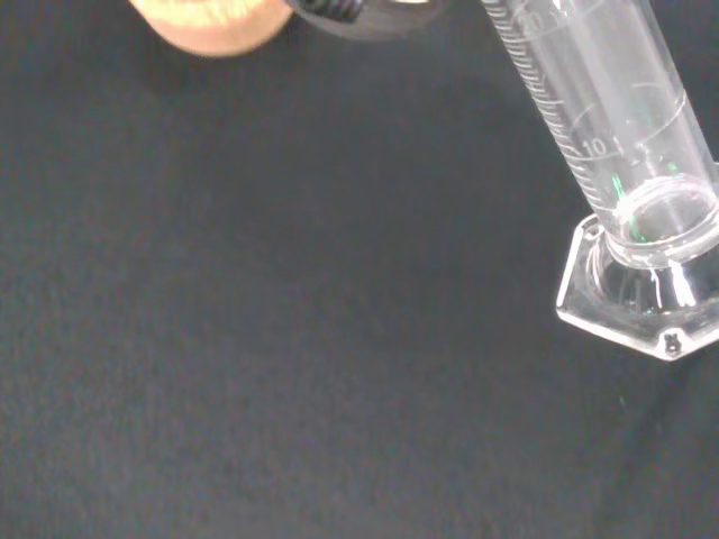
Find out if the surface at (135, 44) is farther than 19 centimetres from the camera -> yep
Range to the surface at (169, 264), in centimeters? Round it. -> 31 centimetres
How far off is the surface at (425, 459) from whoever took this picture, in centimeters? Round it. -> 30 centimetres
